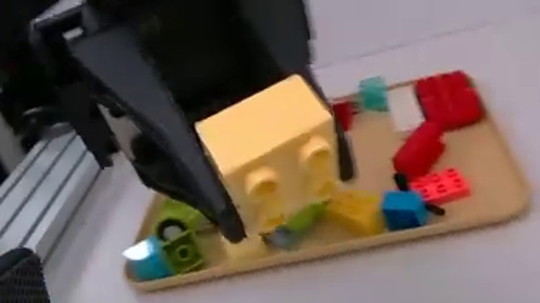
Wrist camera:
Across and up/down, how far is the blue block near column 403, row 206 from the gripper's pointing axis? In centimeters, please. The gripper should go 7.4 centimeters right and 23.3 centimeters down.
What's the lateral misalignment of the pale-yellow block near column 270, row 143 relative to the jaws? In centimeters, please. Close to 1.2 centimeters left.
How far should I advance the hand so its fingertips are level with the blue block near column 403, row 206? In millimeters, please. The blue block near column 403, row 206 is 301 millimeters ahead.
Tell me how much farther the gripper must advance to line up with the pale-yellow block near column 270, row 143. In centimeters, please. Approximately 5.3 centimeters.
